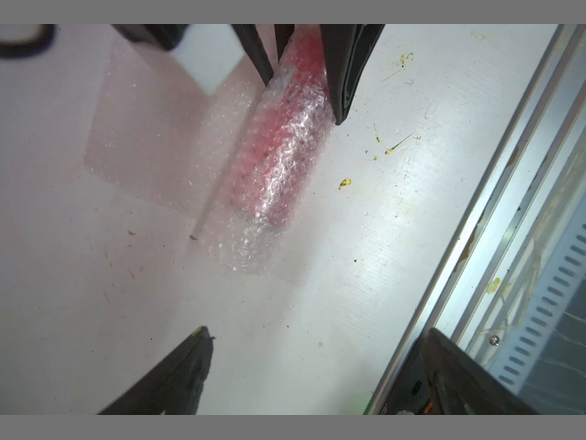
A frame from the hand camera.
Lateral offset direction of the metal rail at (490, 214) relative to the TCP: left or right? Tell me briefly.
Should be right.
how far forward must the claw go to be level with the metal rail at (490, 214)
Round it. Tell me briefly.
The metal rail at (490, 214): 5 inches.
